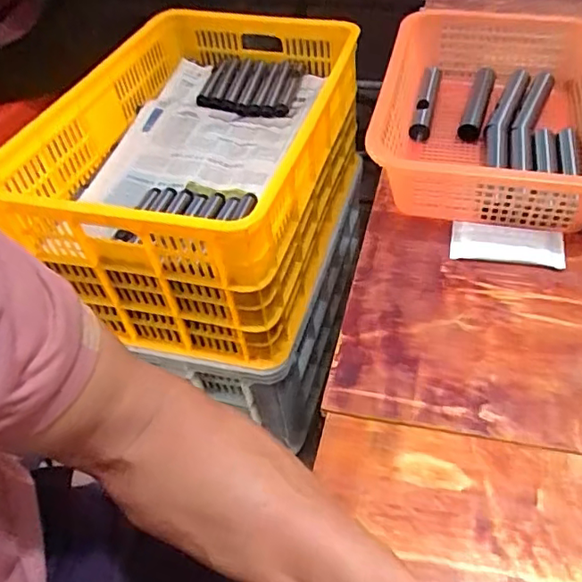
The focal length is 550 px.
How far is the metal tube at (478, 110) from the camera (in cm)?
70.6
